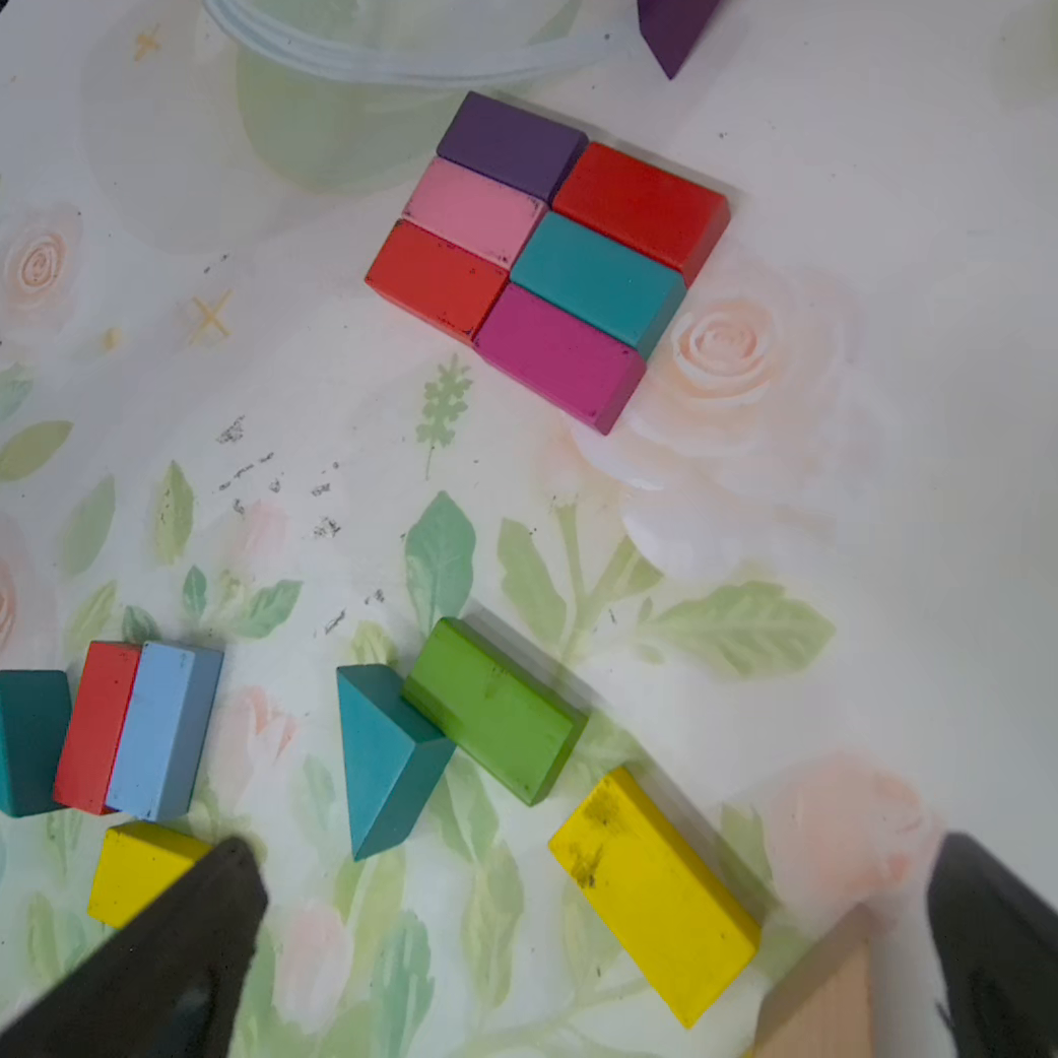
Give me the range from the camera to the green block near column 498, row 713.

~22.5 centimeters

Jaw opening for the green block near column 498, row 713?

~3.1 centimeters

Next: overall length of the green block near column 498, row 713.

~6.0 centimeters

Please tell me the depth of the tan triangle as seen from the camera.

~16.8 centimeters

